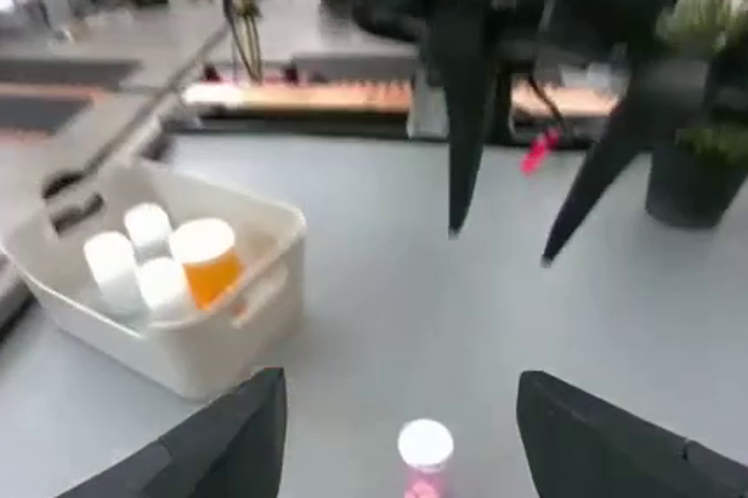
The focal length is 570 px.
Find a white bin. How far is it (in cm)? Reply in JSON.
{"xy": [196, 356], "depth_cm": 34.9}
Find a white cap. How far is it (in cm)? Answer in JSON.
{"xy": [424, 436], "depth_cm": 28.8}
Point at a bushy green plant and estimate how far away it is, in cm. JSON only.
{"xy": [729, 4], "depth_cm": 37.3}
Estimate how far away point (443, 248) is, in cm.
49.4
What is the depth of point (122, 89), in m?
2.67
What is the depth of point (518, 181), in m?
0.57
